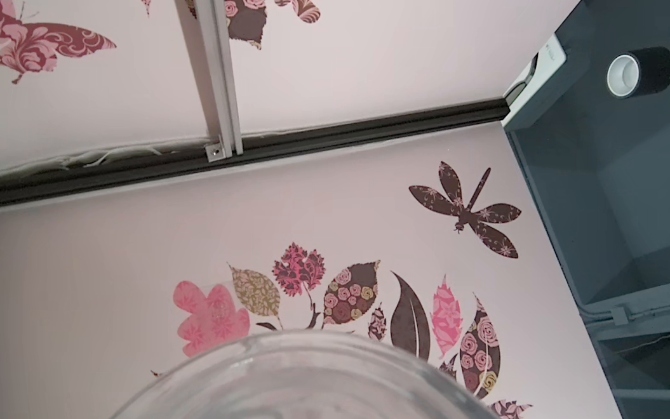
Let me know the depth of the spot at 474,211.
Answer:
0.801 m
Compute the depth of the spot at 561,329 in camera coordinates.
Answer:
0.739 m
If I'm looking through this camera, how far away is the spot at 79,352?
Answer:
0.614 m
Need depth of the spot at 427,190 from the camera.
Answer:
0.804 m
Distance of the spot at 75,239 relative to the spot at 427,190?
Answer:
0.624 m
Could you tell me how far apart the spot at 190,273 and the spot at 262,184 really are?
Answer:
0.195 m
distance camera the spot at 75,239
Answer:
0.674 m
